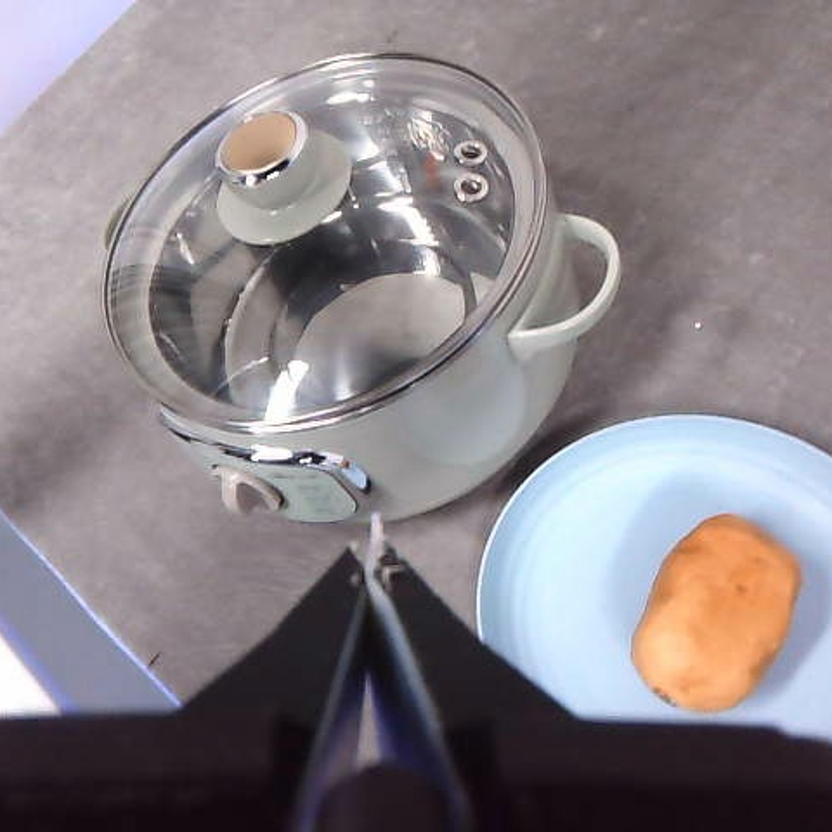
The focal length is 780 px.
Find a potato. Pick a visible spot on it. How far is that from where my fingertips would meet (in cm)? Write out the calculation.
Where the fingertips would meet: pixel (370, 564), depth ~ 13.4 cm
Potato: pixel (713, 628), depth ~ 32.8 cm
Forward = object depth - fingertip depth = 32.8 - 13.4 = 19.4 cm
Right of the fingertips ~ 14.3 cm
Down from the fingertips ~ 6.4 cm
Total distance = sqrt(forward**2 + right**2 + down**2) = sqrt(19.4**2 + 14.3**2 + 6.4**2) = 24.9 cm
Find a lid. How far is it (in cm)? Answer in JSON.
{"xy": [397, 203], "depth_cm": 48.8}
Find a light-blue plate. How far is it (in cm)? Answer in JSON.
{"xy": [583, 538], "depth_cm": 41.4}
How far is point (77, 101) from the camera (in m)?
0.779
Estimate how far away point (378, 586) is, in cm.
11.1
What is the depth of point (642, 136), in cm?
53.3
